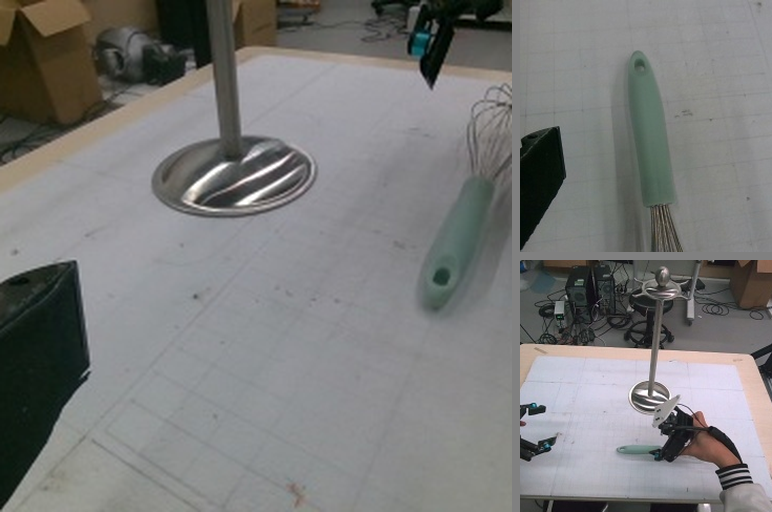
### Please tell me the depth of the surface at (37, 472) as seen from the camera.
About 21.1 cm from the camera.

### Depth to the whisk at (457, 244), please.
About 28.9 cm.

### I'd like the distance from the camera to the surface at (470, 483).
19.6 cm or so.

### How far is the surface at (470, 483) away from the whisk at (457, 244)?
Best guess: 14.5 cm.

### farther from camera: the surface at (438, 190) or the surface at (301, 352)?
The surface at (438, 190) sits farther back.

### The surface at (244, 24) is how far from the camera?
252.5 cm or so.

